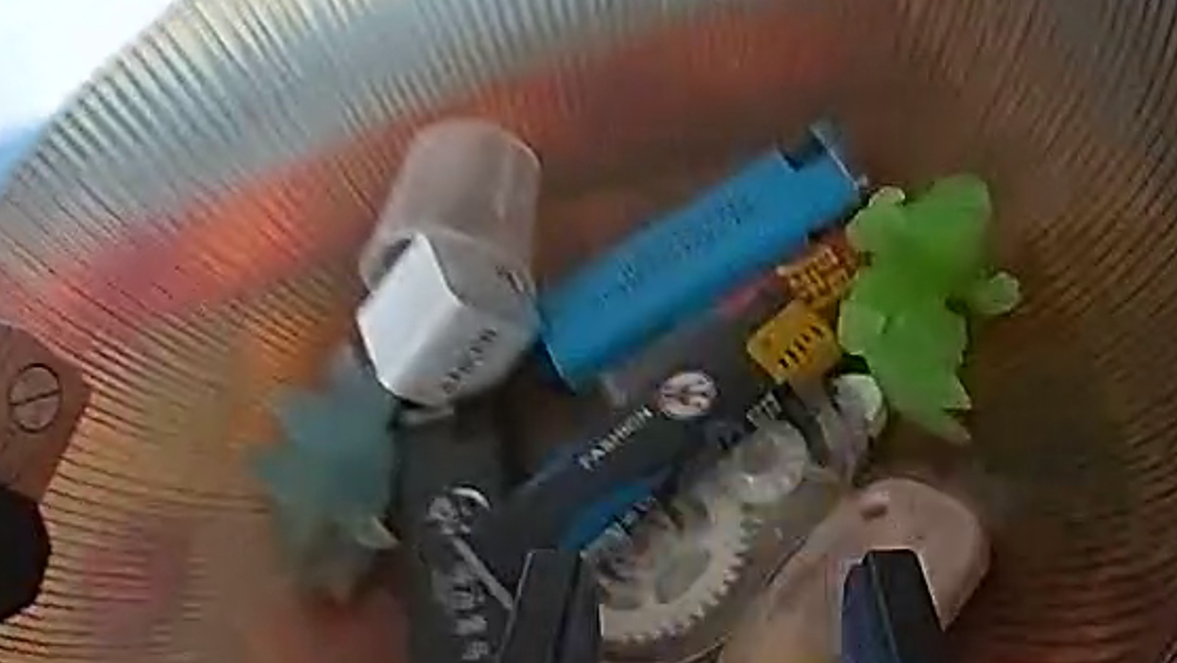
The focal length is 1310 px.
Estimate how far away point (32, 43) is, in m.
0.409
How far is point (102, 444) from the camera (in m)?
0.269
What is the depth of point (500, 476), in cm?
26.1
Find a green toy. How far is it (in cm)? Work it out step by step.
Pixel: (929, 243)
Endpoints: (918, 424), (941, 180)
Apparent span = sqrt((941 - 918)**2 + (424 - 180)**2) = 245 px
Physical span ~ 4.7 cm
Depth = focal length * physical span / apparent span = 1310 * 4.7 / 245 = 25.1 cm
